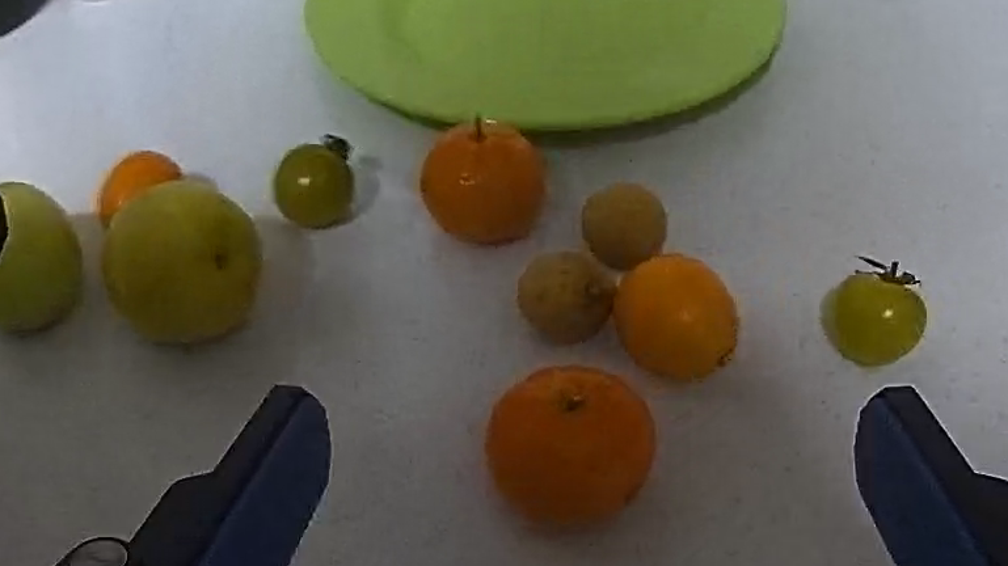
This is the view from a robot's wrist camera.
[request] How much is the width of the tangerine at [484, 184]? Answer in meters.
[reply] about 0.041 meters
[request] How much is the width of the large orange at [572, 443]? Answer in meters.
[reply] about 0.042 meters
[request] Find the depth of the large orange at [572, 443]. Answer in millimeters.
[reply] about 181 millimeters
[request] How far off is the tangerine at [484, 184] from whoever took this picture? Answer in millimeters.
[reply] about 251 millimeters
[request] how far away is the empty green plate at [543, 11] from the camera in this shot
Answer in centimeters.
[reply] about 37.6 centimeters
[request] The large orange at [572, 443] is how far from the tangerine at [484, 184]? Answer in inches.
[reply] about 3.8 inches
